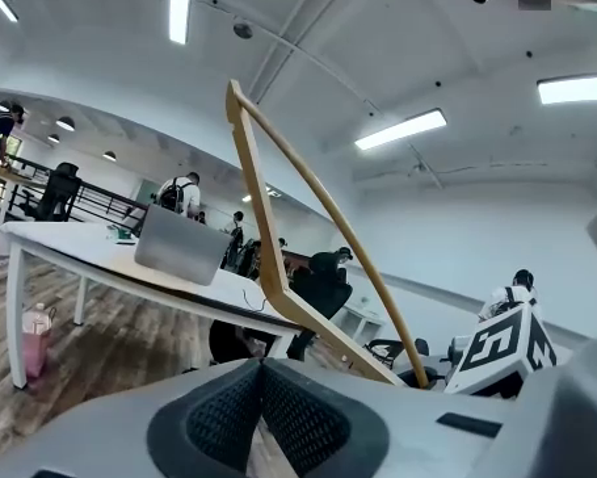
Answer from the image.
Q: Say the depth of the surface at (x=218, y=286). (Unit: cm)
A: 89.7
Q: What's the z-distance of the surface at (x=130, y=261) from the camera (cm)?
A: 63.5
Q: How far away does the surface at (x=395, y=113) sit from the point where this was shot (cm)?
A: 276.2
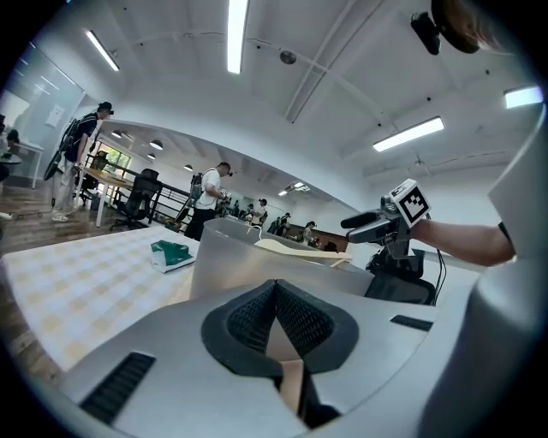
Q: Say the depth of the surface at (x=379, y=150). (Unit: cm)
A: 192.4
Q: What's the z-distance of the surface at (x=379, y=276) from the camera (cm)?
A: 79.6
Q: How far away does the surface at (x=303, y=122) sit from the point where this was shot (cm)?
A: 281.8
